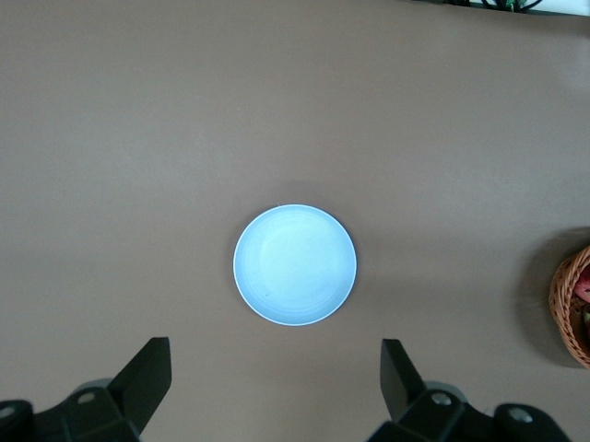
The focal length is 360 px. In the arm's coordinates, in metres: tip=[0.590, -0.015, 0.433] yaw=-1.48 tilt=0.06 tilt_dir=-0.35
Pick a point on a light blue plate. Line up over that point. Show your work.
Light blue plate: at (293, 258)
Going straight down, the gripper lands at: (286, 253)
Offset right in the picture ~ 0.012 m
Offset up in the picture ~ -0.009 m
Picture right, in the arm's axes = (cos(yaw), sin(yaw)) = (cos(-1.48), sin(-1.48)) = (0.091, -0.996)
Picture up, in the arm's axes = (-sin(yaw), cos(yaw)) = (0.996, 0.091)
Move = offset right * picture right + offset up * picture up = 0.012 * (0.091, -0.996) + (-0.009) * (0.996, 0.091) = (-0.008, -0.013) m
Goal = tip + move = (0.590, -0.015) + (-0.008, -0.013) = (0.582, -0.028) m
Length of the move = sqrt((-0.008)**2 + (-0.013)**2) = 0.015 m
Lined up before moving (within 0.02 m)? 0.015 < 0.02, so yes
